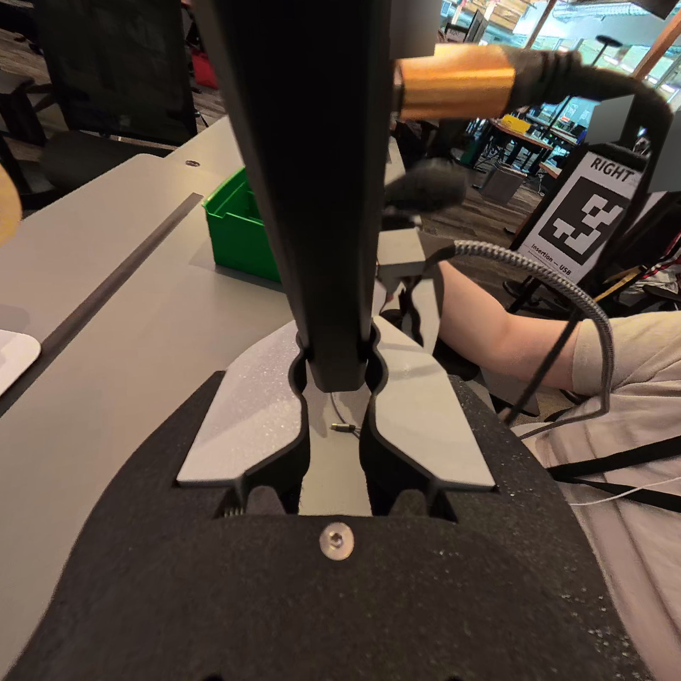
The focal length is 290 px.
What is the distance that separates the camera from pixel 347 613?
0.136 ft

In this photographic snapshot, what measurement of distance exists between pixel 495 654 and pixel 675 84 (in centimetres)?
811.0

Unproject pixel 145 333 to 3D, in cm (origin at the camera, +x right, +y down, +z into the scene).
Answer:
(-24.8, -0.9, 36.3)

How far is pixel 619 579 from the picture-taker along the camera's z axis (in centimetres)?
29.1

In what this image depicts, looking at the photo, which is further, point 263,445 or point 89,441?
point 89,441

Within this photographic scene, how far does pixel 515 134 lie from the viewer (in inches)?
138.20

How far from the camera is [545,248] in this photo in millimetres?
779

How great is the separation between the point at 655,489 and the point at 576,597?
0.400 meters

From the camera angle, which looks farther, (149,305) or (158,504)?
(149,305)

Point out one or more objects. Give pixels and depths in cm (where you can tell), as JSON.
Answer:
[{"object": "marker sign", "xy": [582, 217], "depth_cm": 69.1}, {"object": "orange-collared plug", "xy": [455, 86], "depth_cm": 4.7}, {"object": "braided grey cable", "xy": [575, 294]}, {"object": "table", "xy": [110, 350], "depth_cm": 33.5}, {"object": "long black USB hub", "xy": [313, 166], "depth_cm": 4.4}, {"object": "green bin", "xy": [239, 236], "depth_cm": 43.5}]

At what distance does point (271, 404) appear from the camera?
0.081 metres

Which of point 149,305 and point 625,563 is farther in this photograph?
point 149,305

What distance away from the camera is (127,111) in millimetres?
1177

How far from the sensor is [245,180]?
0.549 meters

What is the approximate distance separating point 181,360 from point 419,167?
0.329 meters

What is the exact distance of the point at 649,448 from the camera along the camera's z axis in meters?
0.310

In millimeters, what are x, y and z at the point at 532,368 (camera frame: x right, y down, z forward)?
(293, 43, 436)

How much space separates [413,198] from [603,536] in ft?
1.355
